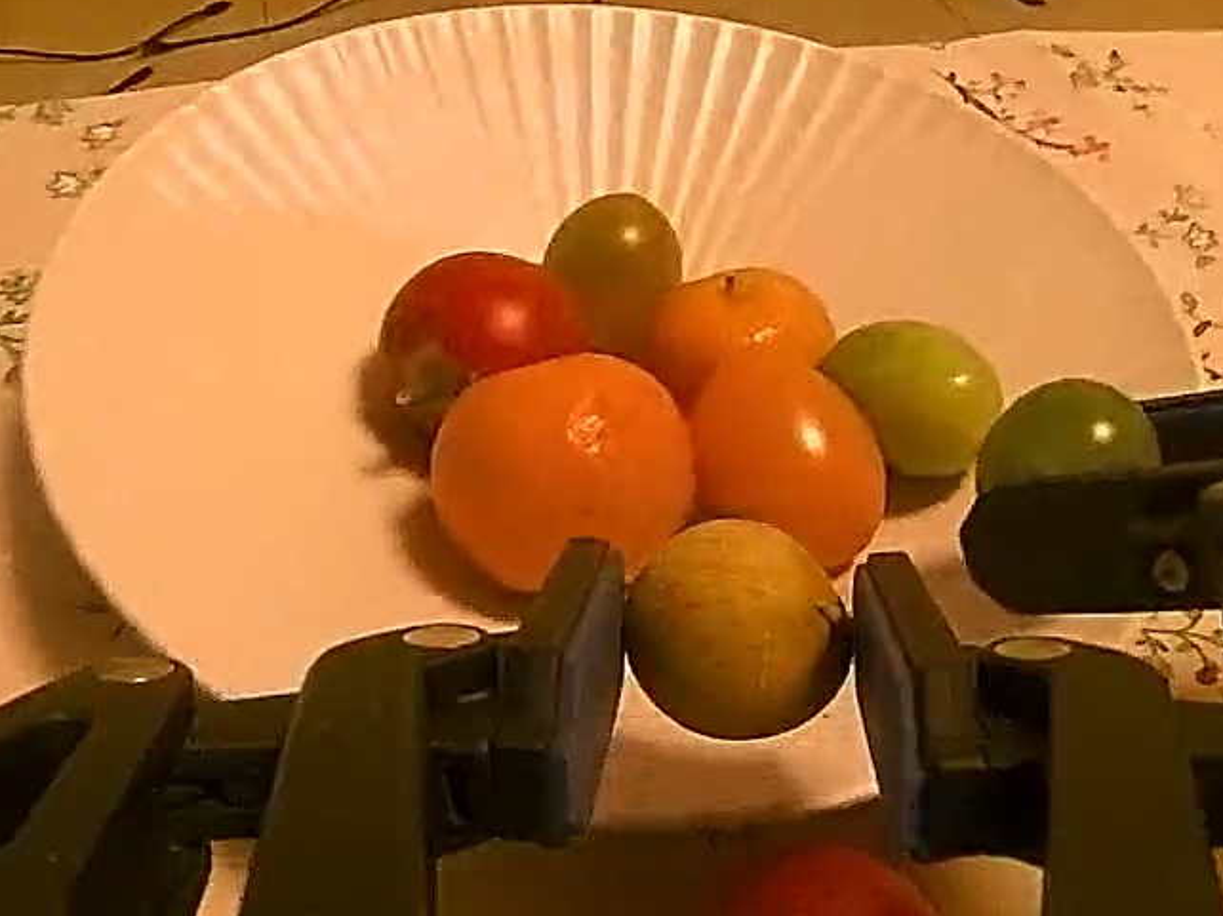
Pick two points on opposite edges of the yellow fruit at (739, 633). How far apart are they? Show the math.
Real size ≈ 2.4 cm
Opposite edges: (716, 517), (760, 737)
Size in the image = sqrt((760 - 716)^2 + (737 - 517)^2) = 224 px
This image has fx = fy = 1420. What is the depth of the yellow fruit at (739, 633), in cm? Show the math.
Distance from the camera = focal length * real size / size in the image = 1420 * 2.4 / 224 = 15.2 cm
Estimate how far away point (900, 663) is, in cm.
11.8
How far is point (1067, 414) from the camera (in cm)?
19.3
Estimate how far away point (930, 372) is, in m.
0.245
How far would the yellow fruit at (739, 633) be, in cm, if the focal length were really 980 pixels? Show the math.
Distance from the camera = focal length * real size / size in the image = 980 * 2.4 / 224 = 10.5 cm
